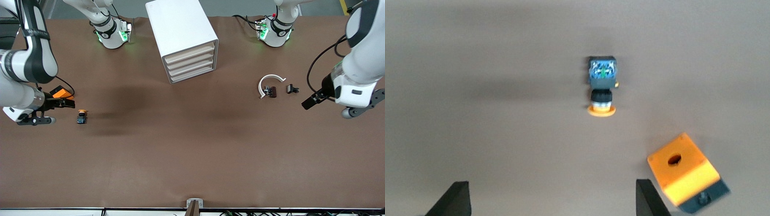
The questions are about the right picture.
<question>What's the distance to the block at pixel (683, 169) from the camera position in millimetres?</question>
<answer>~373 mm.</answer>
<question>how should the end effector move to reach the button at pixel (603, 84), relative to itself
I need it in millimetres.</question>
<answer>54 mm to the right, 32 mm up, 212 mm forward.</answer>
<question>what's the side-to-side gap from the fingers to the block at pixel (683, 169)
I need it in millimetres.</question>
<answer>161 mm to the right.</answer>
